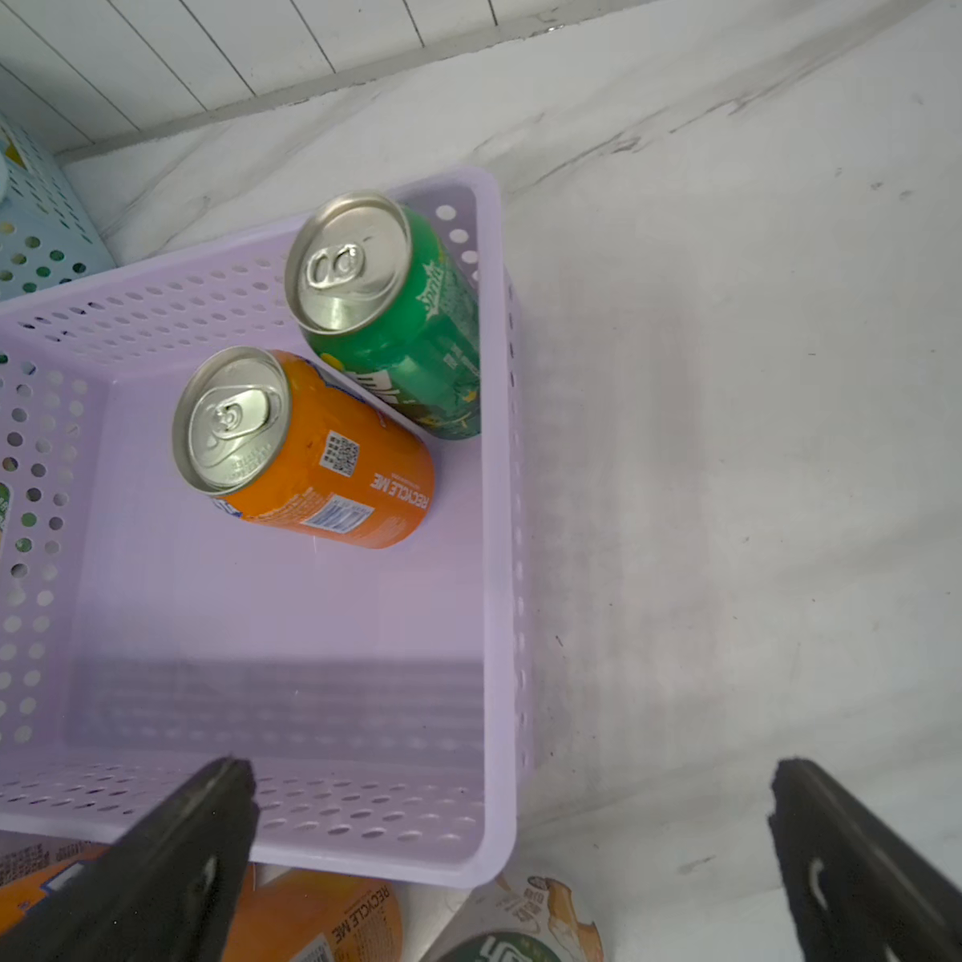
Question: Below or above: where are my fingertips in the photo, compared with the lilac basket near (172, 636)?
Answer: below

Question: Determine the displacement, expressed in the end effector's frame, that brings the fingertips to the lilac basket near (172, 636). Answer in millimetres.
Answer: left: 211, then down: 139, then forward: 191

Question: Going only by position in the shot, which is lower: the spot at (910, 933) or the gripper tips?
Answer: the spot at (910, 933)

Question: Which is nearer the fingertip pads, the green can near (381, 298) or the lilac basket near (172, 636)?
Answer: green can

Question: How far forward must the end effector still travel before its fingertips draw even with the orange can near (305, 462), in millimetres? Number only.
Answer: 120

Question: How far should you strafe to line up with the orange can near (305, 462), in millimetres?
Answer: left: 79

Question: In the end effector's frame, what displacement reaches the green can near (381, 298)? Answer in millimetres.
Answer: left: 49, then up: 56, then forward: 138

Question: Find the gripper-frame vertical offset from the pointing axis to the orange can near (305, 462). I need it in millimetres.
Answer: up: 3

